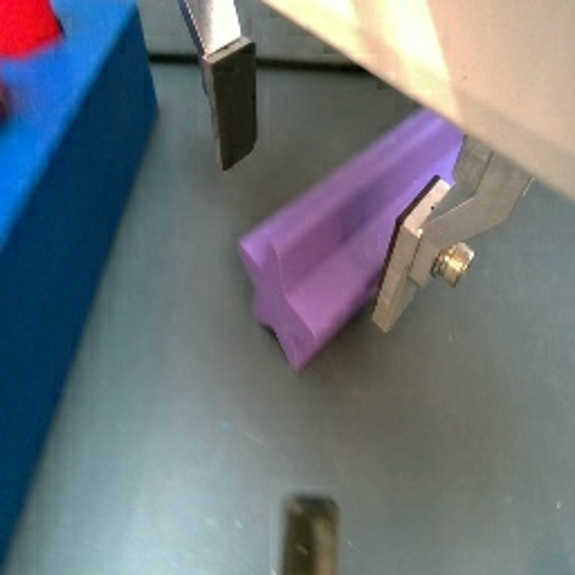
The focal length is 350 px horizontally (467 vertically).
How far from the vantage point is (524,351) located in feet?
0.477

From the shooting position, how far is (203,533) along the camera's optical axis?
110 mm

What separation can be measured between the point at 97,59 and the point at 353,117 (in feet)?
0.499

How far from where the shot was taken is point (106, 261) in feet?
0.542

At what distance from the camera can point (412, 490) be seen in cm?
11.7

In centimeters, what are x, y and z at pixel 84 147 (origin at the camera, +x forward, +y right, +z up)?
(14.5, -8.2, 4.5)

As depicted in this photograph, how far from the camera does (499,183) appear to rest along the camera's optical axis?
85mm

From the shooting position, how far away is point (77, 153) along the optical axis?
140mm

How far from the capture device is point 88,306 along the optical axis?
5.91 inches

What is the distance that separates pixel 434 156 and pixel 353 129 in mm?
74

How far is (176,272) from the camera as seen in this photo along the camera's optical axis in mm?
164

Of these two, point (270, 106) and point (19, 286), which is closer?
point (19, 286)

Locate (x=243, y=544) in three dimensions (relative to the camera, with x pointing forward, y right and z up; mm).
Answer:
(109, -12, -59)

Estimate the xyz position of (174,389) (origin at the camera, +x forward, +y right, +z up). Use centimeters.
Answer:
(13.4, -4.1, -2.9)

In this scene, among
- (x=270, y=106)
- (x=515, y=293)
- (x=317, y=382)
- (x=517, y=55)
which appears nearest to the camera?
(x=517, y=55)

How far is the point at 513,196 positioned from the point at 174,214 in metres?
0.150

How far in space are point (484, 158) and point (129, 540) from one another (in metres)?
0.131

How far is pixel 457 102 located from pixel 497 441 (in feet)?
0.335

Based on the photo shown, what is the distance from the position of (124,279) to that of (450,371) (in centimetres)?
14.4

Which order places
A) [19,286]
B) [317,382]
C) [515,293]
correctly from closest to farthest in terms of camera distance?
[19,286] → [317,382] → [515,293]

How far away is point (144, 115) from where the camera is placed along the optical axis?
0.688 feet

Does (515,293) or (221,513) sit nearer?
(221,513)
